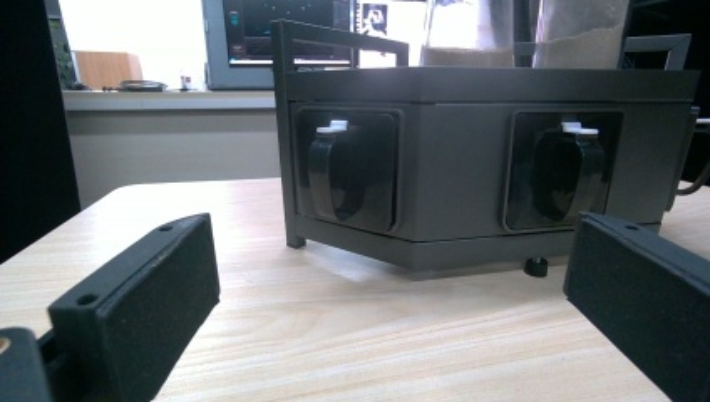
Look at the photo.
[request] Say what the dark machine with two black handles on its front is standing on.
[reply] The dark machine is standing on a light wood-grain table.
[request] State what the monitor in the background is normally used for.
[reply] A monitor is normally used for displaying images and information from a computer.
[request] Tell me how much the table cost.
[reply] I can't tell the table's price from this photo.
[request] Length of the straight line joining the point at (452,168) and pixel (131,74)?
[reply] roughly 381.7 cm
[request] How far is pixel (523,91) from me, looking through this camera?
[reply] roughly 23.8 cm
